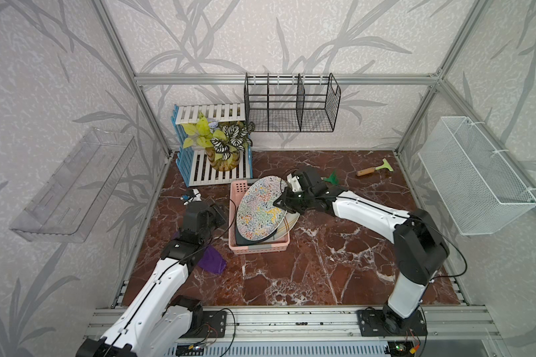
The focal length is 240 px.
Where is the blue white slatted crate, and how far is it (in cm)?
(193, 168), 113.8 cm
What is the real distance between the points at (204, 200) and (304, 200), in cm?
49.0
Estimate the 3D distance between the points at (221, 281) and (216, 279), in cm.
1.8
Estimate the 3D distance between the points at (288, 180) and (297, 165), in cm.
33.0
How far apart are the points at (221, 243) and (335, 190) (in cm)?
50.0
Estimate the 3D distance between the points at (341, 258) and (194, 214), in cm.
57.0
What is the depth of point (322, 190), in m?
0.714
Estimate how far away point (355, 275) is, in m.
0.851
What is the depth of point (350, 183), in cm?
110.8
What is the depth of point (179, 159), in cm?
99.8
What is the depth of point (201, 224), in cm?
62.2
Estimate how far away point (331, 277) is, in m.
0.844
